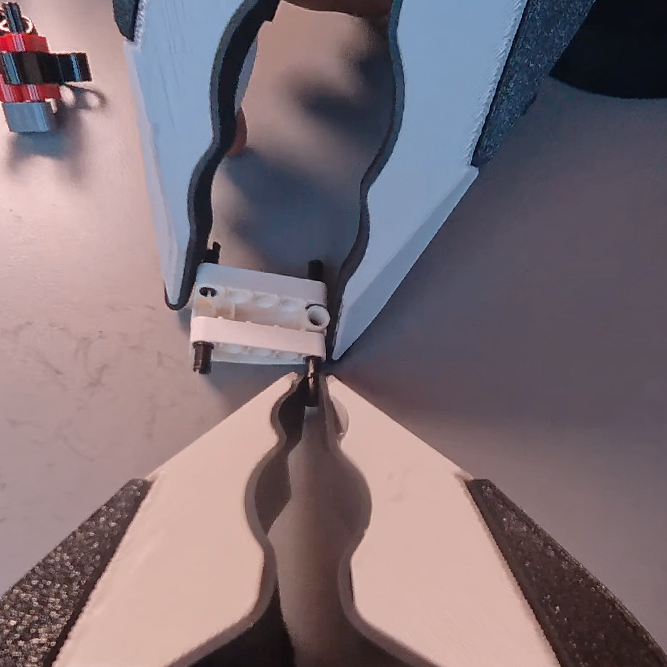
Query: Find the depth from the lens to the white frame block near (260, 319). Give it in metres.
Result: Estimated at 0.157 metres.
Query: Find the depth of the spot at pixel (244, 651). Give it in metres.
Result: Estimated at 0.061 metres.
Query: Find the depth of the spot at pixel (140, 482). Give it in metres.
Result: Estimated at 0.091 metres.
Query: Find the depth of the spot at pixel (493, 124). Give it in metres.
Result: Estimated at 0.129 metres.
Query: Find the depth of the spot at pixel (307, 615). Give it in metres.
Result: Estimated at 0.133 metres.
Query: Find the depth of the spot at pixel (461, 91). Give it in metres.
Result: Estimated at 0.127 metres.
